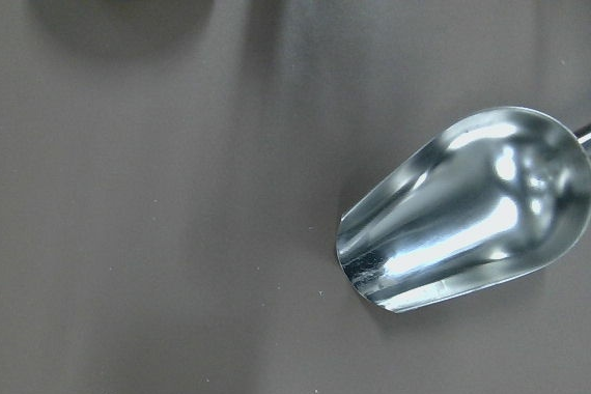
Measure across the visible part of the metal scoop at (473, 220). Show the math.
Physical size ~ 9.9 cm
Opposite edges: (443, 130), (495, 286)
Size in the image = sqrt((495 - 443)**2 + (286 - 130)**2) = 164 px
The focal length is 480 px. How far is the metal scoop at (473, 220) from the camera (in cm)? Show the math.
Depth = focal length * physical size / size in the image = 480 * 9.9 / 164 = 29.0 cm
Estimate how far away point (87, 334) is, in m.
0.317
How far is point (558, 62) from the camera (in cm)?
32.0
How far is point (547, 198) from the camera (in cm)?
28.4
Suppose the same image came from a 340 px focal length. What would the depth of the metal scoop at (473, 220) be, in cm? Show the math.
Depth = focal length * physical size / size in the image = 340 * 9.9 / 164 = 20.5 cm
